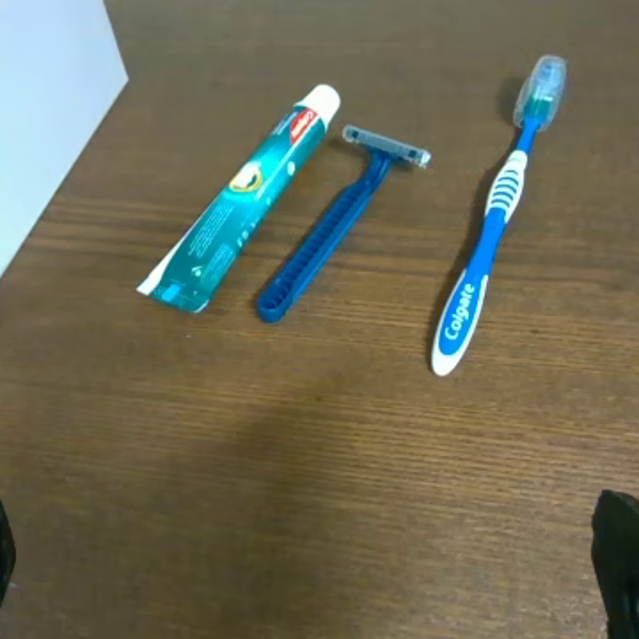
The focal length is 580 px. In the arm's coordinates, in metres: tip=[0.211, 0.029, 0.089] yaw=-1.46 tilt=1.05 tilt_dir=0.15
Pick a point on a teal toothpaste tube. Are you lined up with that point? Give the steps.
Teal toothpaste tube: at (183, 281)
Spot straight below the gripper: (309, 621)
Offset right in the picture ≈ -0.052 m
Offset up in the picture ≈ 0.129 m
Picture right, in the arm's axes = (cos(yaw), sin(yaw)) = (cos(-1.46), sin(-1.46)) = (0.111, -0.994)
Picture up, in the arm's axes = (-sin(yaw), cos(yaw)) = (0.994, 0.111)
Move = offset right × picture right + offset up × picture up = -0.052 × (0.111, -0.994) + 0.129 × (0.994, 0.111) = (0.122, 0.066) m
New position = tip + move = (0.211, 0.029) + (0.122, 0.066) = (0.333, 0.095) m
Distance to move = √(0.122² + 0.066²) = 0.139 m
Lined up (within 0.02 m)? 0.139 ≥ 0.02, so no
